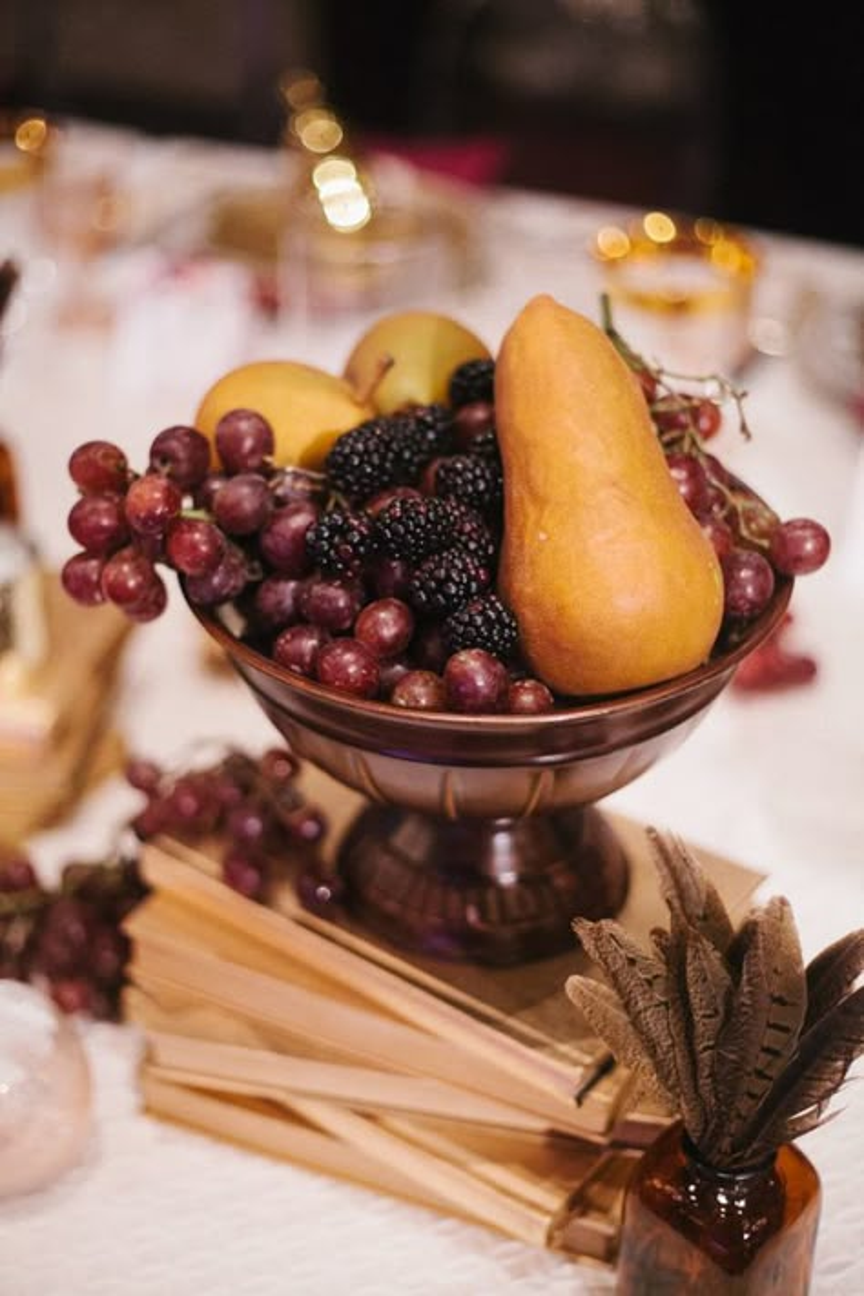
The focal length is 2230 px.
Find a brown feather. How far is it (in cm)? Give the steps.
Pixel: (759, 1021)
Endpoints: (726, 1151), (788, 903)
Size in pixels = √((788 - 726)² + (1151 - 903)²) = 256 px
Physical size ≈ 7.8 cm
Depth = focal length · physical size / size in pixels = 2230 · 7.8 / 256 = 67.9 cm
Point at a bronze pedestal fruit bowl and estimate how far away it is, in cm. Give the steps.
Pixel: (483, 799)
Endpoints: (358, 815), (702, 717)
Size in pixels = √((702 - 358)² + (815 - 717)²) = 358 px
Physical size ≈ 12.4 cm
Depth = focal length · physical size / size in pixels = 2230 · 12.4 / 358 = 77.2 cm
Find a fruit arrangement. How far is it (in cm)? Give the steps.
Pixel: (451, 514)
Endpoints: (73, 509), (828, 536)
Size in pixels = √((828 - 73)² + (536 - 509)²) = 755 px
Physical size ≈ 25.5 cm
Depth = focal length · physical size / size in pixels = 2230 · 25.5 / 755 = 75.3 cm
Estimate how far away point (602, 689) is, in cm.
73.8
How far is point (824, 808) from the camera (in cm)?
100.9
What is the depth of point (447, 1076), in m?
0.79
